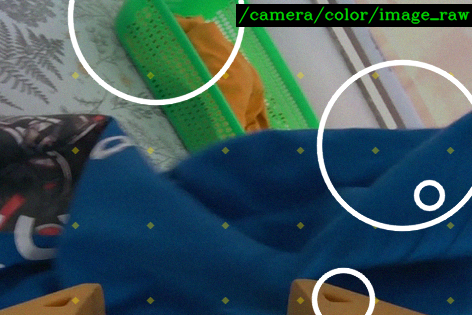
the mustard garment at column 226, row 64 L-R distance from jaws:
right: 4.0 cm
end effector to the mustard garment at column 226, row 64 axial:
38.6 cm
